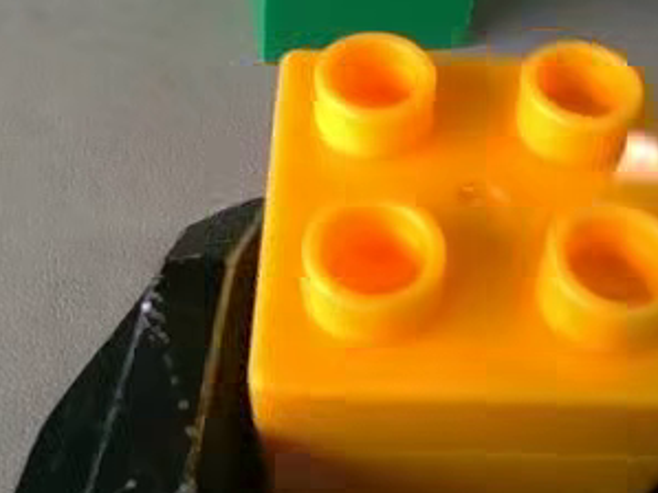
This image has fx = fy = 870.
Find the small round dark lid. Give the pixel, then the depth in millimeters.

Not visible

What is the distance between the camera and the yellow cube near (483, 307) in millimeters? A rough figure will do.

66 millimeters

